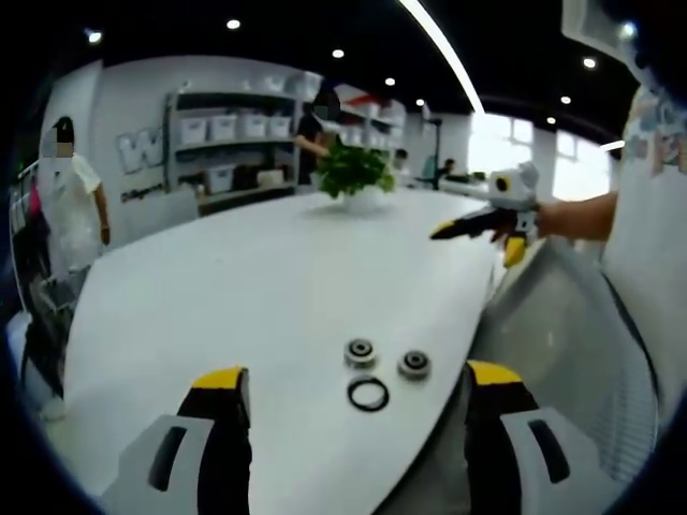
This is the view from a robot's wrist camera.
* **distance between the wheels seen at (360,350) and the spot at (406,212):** 85.8 centimeters.
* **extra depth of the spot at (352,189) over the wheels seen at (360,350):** 61.8 centimeters.
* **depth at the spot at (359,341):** 28.9 centimeters.
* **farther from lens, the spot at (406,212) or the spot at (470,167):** The spot at (470,167).
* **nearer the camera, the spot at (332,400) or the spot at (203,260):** The spot at (332,400).
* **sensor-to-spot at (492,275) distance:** 51.1 centimeters.
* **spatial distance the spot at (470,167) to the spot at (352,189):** 422.6 centimeters.
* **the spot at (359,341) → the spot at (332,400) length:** 8.8 centimeters.
